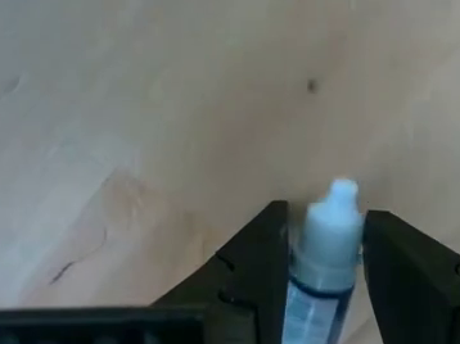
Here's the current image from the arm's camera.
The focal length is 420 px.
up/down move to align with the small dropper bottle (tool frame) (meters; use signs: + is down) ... +0.001
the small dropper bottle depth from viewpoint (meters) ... 0.099
